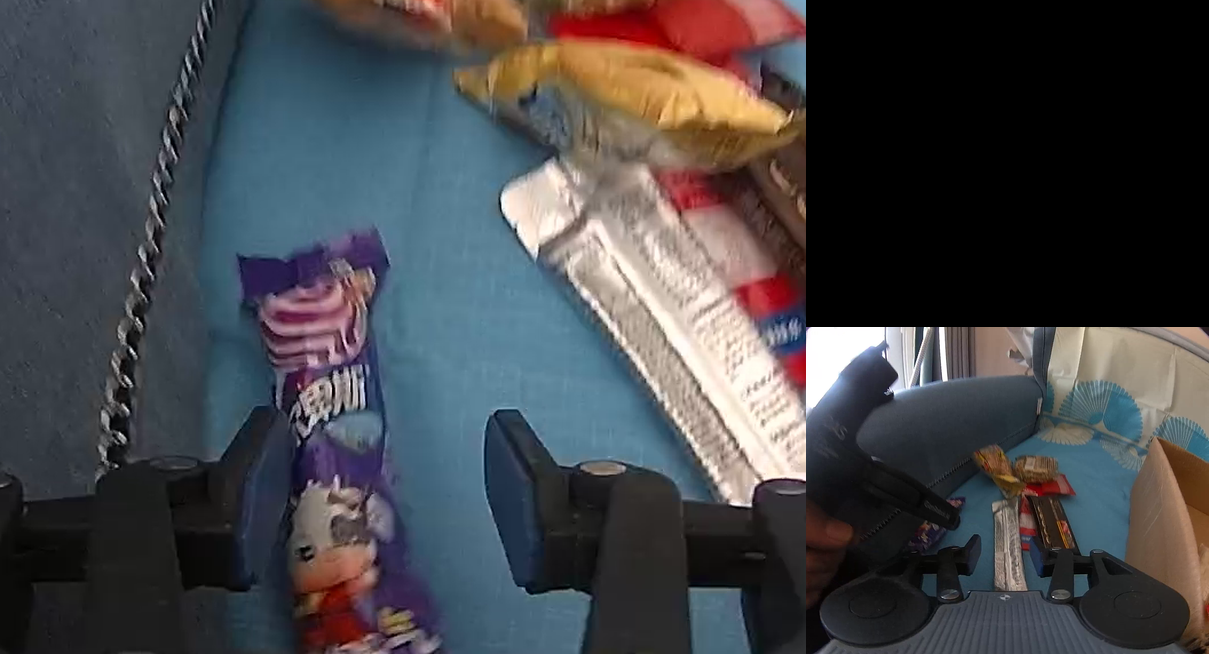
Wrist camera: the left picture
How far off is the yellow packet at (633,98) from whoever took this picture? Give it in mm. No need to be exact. about 173 mm
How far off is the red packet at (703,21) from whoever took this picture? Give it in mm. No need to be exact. about 249 mm
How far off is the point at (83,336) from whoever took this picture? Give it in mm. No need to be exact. about 142 mm
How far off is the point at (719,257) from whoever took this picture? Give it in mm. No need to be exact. about 218 mm
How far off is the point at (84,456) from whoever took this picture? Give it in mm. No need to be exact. about 141 mm
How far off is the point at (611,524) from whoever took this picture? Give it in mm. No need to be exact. about 91 mm
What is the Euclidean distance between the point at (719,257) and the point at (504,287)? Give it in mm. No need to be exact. about 60 mm
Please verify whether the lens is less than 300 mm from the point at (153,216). yes
